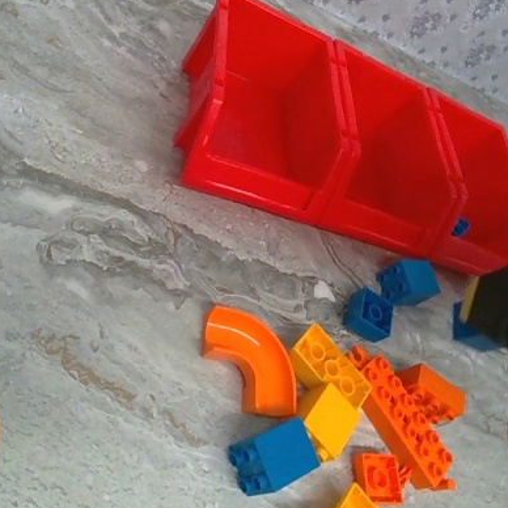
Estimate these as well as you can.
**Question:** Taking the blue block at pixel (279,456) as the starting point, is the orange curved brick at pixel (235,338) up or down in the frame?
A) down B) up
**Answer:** B)

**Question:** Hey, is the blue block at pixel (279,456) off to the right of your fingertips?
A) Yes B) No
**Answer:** A)

